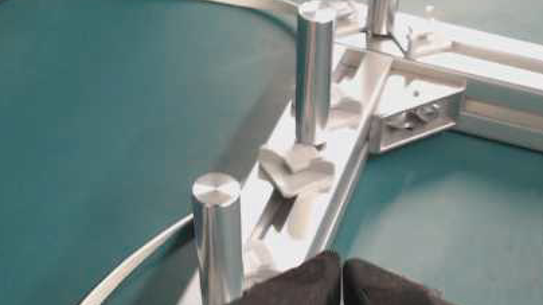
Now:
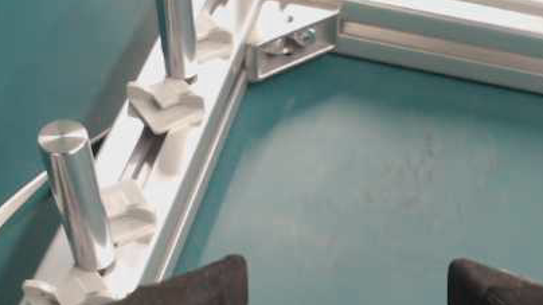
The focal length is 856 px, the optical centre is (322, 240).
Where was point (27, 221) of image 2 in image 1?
[147, 277]
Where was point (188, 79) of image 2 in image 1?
[318, 146]
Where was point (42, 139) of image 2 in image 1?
[196, 190]
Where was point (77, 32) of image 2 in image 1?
[200, 98]
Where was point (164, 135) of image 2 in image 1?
[293, 198]
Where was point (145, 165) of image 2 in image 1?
[272, 228]
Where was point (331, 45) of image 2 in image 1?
[451, 121]
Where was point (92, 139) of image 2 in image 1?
hidden
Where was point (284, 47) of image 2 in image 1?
[406, 121]
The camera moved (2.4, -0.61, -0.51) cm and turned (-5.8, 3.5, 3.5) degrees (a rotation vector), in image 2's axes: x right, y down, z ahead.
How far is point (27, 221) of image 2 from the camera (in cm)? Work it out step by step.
Same point in image 1: (147, 277)
Lens distortion: small
With the camera's turn undone = (147, 277) rotated by (5.8, -3.5, -3.5) degrees = (92, 203)
Shift in x = 92 − 27 = 65 px
Pixels from centre = 92 − 322 = -230 px
Depth = (focal length × move right − pixels from centre × move ahead) ÷ shift = (856 × 2.4 − (-230) × (-0.51)) ÷ 65 = (2054.4 − 117.3) ÷ 65 = 1937.1 ÷ 65 = 29.8 cm
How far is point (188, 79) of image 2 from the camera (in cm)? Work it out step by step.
Same point in image 1: (318, 146)
Lens distortion: small
With the camera's turn undone = (318, 146) rotated by (5.8, -3.5, -3.5) degrees = (257, 59)
Shift in x = 257 − 188 = 69 px
Pixels from centre = 257 − 322 = -65 px
Depth = (focal length × move right − pixels from centre × move ahead) ÷ shift = (856 × 2.4 − (-65) × (-0.51)) ÷ 69 = (2054.4 − 33.15) ÷ 69 = 2021.25 ÷ 69 = 29.3 cm
